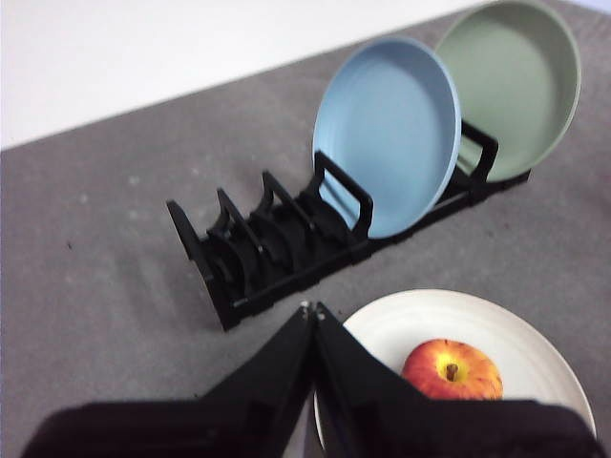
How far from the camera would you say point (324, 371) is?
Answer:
10 cm
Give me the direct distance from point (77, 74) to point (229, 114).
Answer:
23 cm
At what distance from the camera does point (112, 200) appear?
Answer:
56 cm
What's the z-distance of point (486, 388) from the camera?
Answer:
29 cm
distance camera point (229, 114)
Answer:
69 cm
